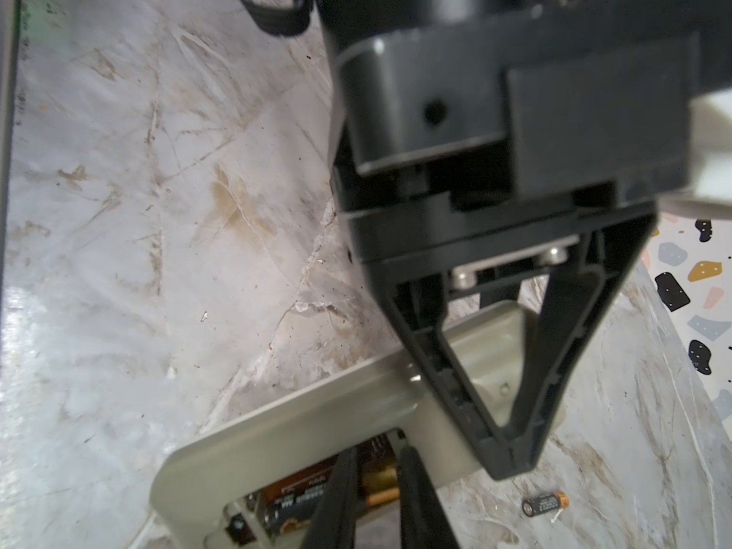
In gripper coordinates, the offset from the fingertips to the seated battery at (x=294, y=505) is 2.5cm left, 1.5cm down and 0.2cm back.
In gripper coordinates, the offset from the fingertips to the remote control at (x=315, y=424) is 1.7cm left, 1.2cm up and 0.4cm forward.
